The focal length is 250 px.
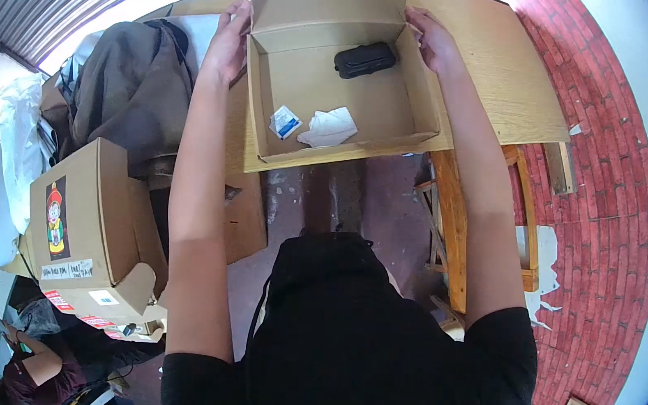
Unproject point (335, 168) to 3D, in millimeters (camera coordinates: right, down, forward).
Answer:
(68, -194, 1447)

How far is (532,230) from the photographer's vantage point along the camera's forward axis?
0.631 meters

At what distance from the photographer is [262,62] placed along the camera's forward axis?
1.246ft

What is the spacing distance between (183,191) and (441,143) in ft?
1.385

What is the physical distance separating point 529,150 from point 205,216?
0.950m

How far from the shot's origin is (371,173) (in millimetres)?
1451

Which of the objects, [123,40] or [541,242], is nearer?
[123,40]

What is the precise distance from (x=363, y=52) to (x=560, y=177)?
657 millimetres

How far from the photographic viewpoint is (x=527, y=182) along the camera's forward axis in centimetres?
65.5

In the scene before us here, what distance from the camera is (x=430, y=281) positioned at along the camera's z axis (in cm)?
137.4

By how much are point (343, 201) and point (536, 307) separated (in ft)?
3.696

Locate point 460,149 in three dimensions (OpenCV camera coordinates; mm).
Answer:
(199, -75, 323)

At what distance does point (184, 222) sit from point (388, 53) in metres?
0.431

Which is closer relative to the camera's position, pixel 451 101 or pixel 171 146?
pixel 451 101

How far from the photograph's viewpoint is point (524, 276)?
63.0cm

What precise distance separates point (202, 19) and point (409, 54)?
44.2 centimetres

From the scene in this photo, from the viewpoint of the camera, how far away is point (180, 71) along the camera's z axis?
36.1 cm

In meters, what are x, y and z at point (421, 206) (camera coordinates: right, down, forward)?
(0.566, 0.029, 1.383)

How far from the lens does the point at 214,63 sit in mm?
286

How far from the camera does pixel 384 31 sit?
36.7 centimetres
